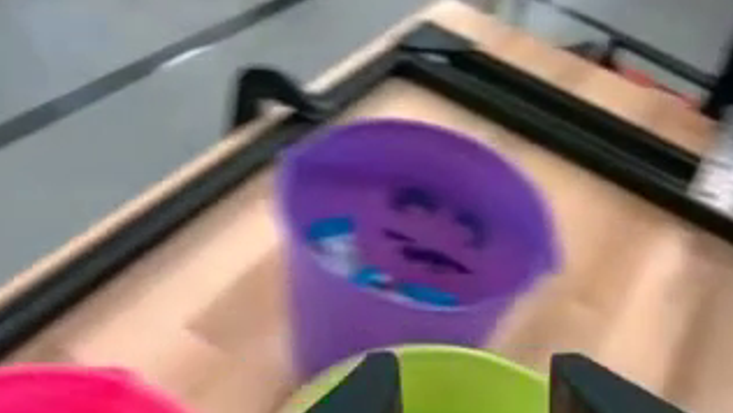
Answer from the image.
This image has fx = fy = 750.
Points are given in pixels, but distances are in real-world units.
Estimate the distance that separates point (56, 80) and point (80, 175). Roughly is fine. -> 40 cm
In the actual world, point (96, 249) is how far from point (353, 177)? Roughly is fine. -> 16 cm
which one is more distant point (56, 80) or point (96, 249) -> point (56, 80)
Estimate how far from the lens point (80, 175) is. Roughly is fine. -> 178 cm
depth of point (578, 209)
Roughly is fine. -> 60 cm
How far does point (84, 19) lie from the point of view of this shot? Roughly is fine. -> 229 cm
